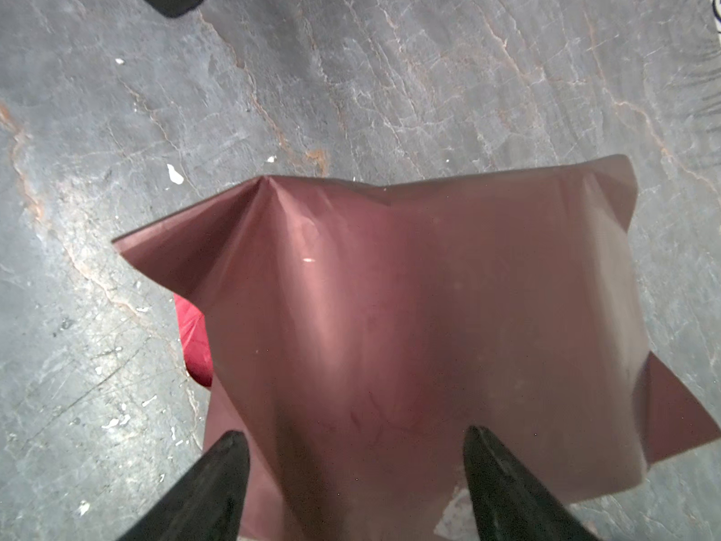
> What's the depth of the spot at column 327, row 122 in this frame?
about 20 centimeters
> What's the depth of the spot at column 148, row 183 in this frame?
about 17 centimeters
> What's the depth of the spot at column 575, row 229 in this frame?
about 14 centimeters
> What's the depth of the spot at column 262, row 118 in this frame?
about 18 centimeters
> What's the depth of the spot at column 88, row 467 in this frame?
about 15 centimeters
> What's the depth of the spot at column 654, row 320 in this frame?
about 26 centimeters
